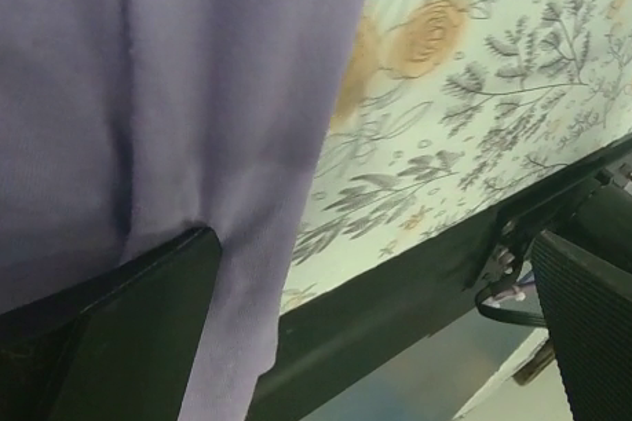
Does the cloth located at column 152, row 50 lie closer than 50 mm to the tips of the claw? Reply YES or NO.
NO
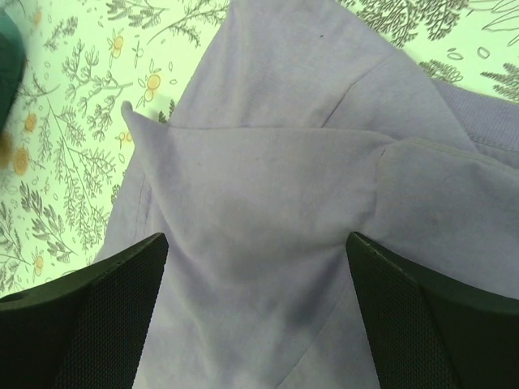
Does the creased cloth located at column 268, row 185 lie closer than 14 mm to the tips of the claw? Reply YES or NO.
NO
